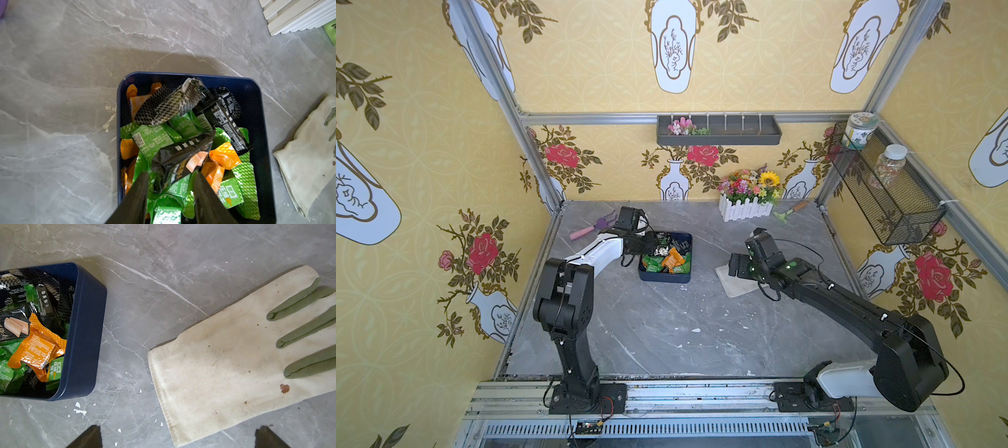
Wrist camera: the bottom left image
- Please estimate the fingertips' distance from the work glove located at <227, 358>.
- 143 mm
